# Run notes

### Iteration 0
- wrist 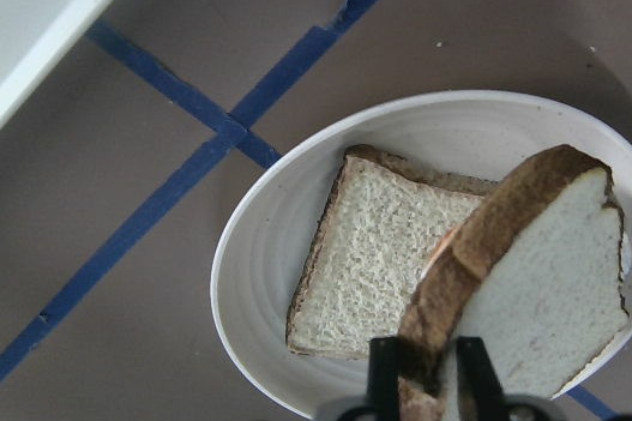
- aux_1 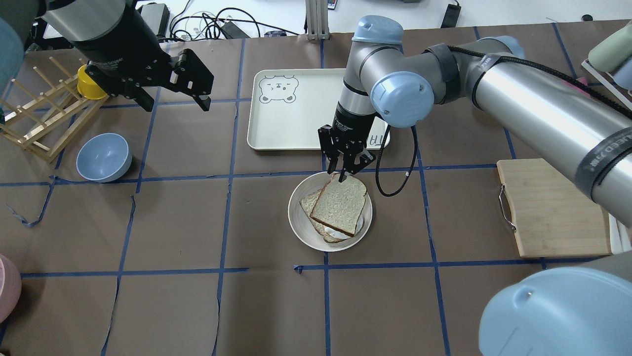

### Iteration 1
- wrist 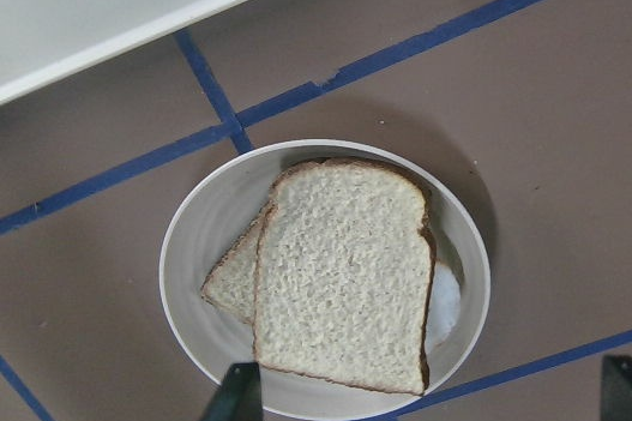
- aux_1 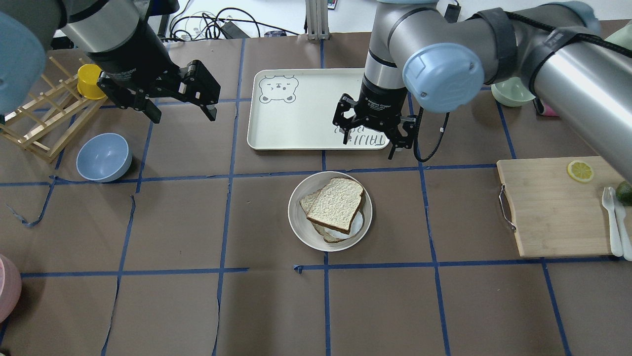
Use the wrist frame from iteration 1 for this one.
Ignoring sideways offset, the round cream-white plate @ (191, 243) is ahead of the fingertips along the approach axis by 17.6 cm.
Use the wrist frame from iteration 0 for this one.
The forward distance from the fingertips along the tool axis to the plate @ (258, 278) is 8.2 cm.
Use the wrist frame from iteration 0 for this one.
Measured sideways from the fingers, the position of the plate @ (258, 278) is 6.7 cm to the left.
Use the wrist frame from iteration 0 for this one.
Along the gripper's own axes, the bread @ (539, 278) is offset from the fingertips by 3.4 cm to the right, 2.4 cm up and 1.0 cm forward.
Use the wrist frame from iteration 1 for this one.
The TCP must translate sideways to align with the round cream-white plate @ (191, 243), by 13.0 cm to the left.
